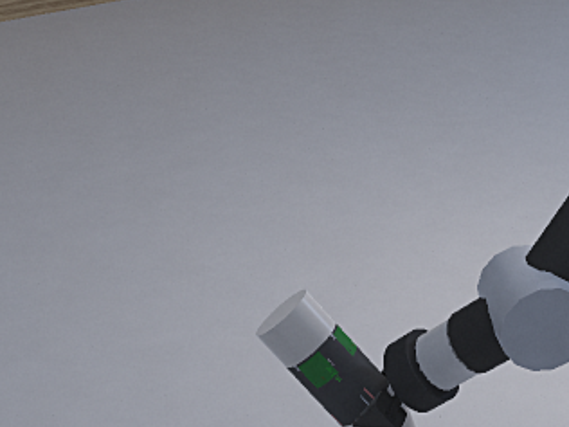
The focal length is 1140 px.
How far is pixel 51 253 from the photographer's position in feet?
6.285

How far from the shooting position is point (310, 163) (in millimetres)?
2256

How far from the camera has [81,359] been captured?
5.222 feet

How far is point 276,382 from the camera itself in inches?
59.40

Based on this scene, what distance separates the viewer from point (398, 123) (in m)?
2.458

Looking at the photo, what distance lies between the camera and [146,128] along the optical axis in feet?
8.118
